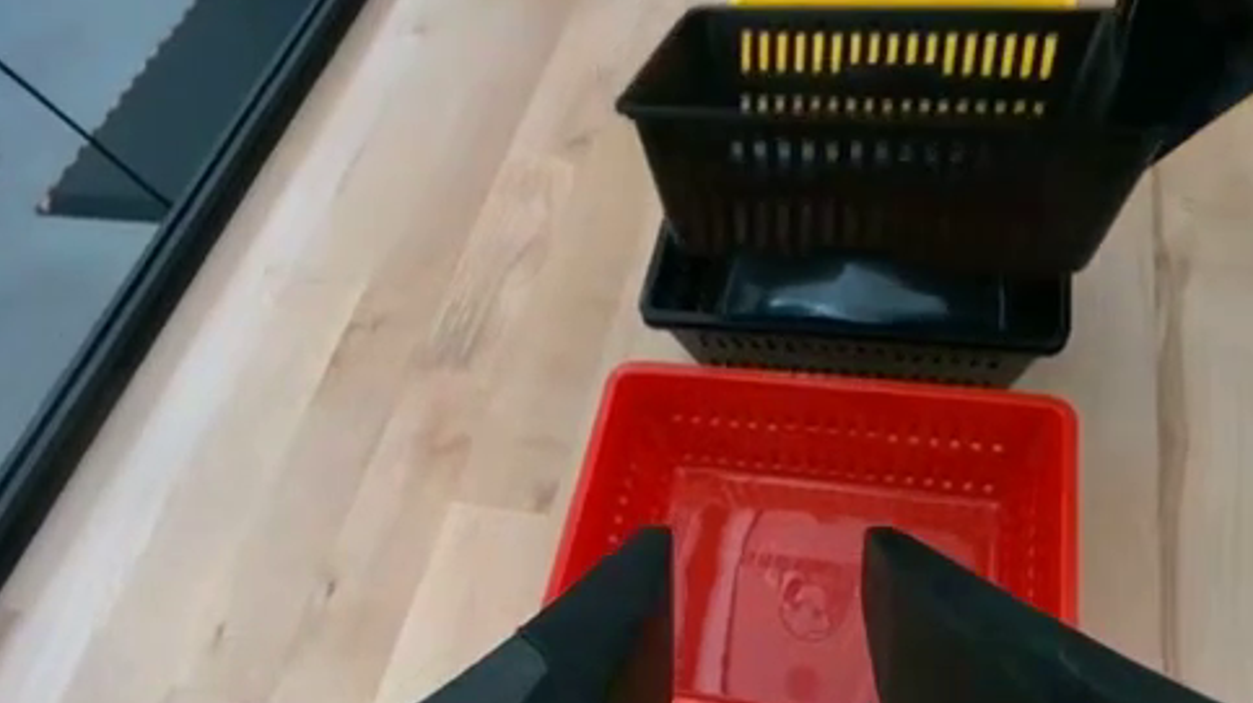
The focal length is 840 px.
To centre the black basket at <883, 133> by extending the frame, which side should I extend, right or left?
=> right
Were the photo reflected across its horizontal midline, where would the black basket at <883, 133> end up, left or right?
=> right
